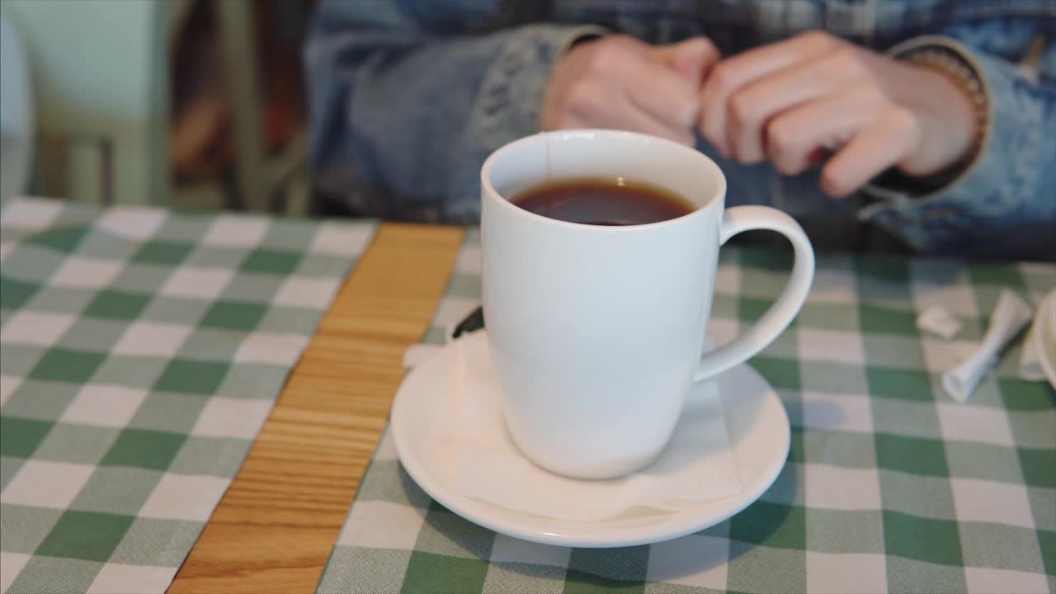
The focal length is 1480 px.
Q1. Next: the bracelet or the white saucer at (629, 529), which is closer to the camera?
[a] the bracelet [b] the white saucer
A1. [b]

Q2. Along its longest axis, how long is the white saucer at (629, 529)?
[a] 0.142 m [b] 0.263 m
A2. [a]

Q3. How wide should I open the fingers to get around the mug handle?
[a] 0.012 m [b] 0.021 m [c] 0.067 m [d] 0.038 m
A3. [d]

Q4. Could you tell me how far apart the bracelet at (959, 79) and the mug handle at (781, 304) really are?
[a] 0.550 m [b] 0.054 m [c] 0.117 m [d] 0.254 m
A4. [d]

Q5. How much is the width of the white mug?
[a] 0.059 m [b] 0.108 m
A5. [b]

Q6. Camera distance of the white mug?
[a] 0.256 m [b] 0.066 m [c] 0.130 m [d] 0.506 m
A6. [d]

